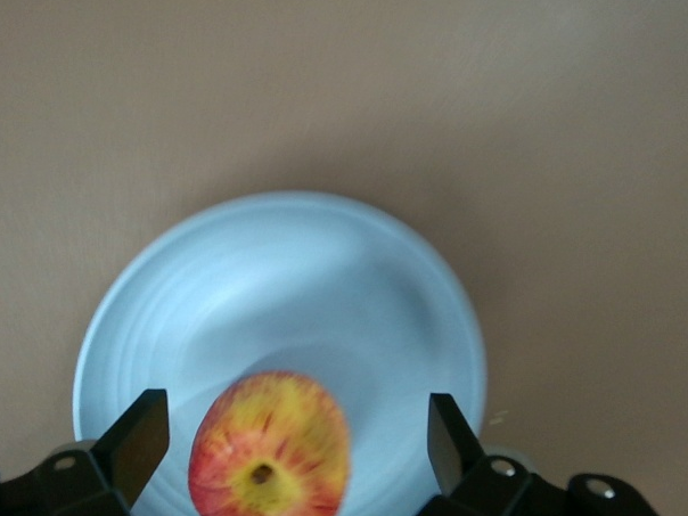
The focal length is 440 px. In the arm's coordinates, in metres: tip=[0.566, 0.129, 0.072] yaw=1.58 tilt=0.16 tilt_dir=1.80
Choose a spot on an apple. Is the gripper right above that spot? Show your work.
Apple: pixel (268, 445)
Where the gripper would land: (292, 390)
Offset right in the image ≈ -0.011 m
Offset up in the image ≈ -0.018 m
Image right, in the arm's axes = (cos(yaw), sin(yaw)) = (cos(1.58), sin(1.58)) = (-0.009, 1.000)
Image up, in the arm's axes = (-sin(yaw), cos(yaw)) = (-1.000, -0.009)
Move = offset right · image right + offset up · image up = -0.011 · (-0.009, 1.000) + (-0.018) · (-1.000, -0.009) = (0.018, -0.011) m
New position = tip + move = (0.566, 0.129) + (0.018, -0.011) = (0.584, 0.118) m
Length of the move = √(0.018² + (-0.011)²) = 0.021 m
Lined up (within 0.02 m)? 0.021 ≥ 0.02, so no
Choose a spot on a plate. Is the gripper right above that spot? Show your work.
Plate: pixel (277, 281)
Where the gripper would land: (292, 390)
Offset right in the image ≈ -0.004 m
Offset up in the image ≈ 0.043 m
Image right, in the arm's axes = (cos(yaw), sin(yaw)) = (cos(1.58), sin(1.58)) = (-0.009, 1.000)
Image up, in the arm's axes = (-sin(yaw), cos(yaw)) = (-1.000, -0.009)
Move = offset right · image right + offset up · image up = -0.004 · (-0.009, 1.000) + 0.043 · (-1.000, -0.009) = (-0.043, -0.004) m
New position = tip + move = (0.566, 0.129) + (-0.043, -0.004) = (0.523, 0.125) m
Length of the move = √((-0.043)² + (-0.004)²) = 0.043 m
Lined up (within 0.02 m)? 0.043 ≥ 0.02, so no
